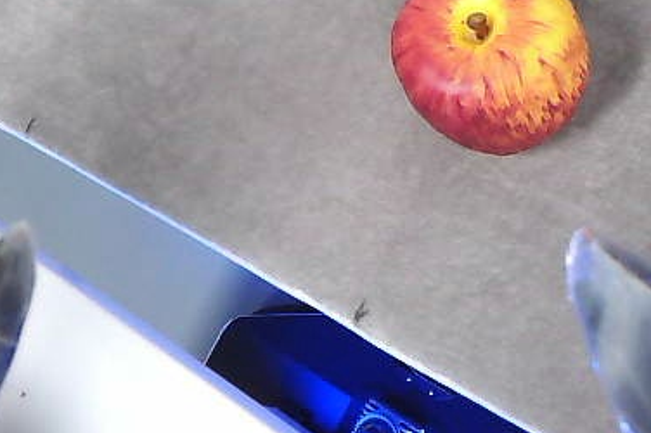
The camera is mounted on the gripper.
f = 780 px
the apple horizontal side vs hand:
Right.
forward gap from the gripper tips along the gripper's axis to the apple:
0.15 m.
